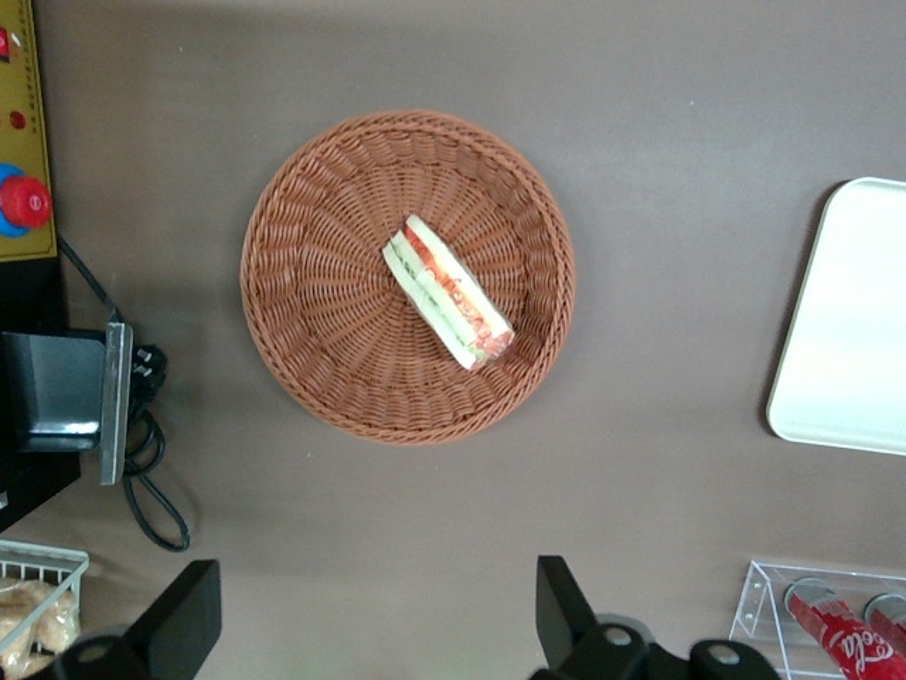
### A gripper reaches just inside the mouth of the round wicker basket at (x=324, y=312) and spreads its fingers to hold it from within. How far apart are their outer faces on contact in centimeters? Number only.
27.2

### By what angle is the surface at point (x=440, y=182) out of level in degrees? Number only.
4

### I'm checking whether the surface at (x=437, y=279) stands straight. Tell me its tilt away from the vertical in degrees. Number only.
50

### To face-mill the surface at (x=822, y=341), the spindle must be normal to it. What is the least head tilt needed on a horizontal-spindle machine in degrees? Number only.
89

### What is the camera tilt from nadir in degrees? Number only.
13

